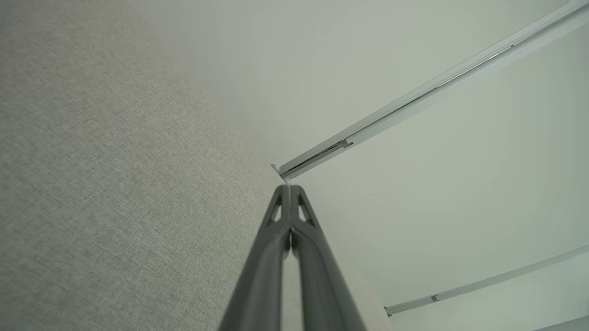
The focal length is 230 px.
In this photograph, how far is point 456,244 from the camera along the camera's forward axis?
96.2 centimetres

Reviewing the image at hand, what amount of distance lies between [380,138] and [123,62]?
681 mm

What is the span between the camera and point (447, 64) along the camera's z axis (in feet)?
2.00

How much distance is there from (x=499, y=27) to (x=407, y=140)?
363 mm

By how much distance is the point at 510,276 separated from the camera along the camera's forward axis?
104.2 centimetres

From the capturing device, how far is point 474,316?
4.024ft

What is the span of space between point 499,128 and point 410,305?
986mm

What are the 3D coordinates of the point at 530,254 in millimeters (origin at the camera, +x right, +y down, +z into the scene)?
(1069, 359, 970)

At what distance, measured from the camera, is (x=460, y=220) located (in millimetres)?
892

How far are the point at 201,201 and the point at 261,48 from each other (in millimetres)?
537

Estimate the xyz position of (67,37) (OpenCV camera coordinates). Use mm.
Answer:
(-204, -125, 192)

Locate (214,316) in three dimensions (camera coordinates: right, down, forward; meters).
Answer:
(-0.064, 0.114, 0.180)

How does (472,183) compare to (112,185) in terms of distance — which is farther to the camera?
(472,183)

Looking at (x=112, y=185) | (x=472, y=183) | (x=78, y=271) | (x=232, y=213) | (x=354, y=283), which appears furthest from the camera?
(x=472, y=183)

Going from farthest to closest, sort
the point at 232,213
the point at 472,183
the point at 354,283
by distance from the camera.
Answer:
the point at 472,183 > the point at 354,283 > the point at 232,213

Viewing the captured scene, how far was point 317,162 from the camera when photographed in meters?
0.80

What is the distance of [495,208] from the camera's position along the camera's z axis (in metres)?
0.85

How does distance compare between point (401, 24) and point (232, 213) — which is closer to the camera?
point (232, 213)

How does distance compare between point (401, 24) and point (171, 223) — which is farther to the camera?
point (401, 24)

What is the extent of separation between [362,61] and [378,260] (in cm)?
84.3

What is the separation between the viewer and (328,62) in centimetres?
62.5

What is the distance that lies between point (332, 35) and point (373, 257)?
0.90 m

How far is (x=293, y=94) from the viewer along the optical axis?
67.5 cm
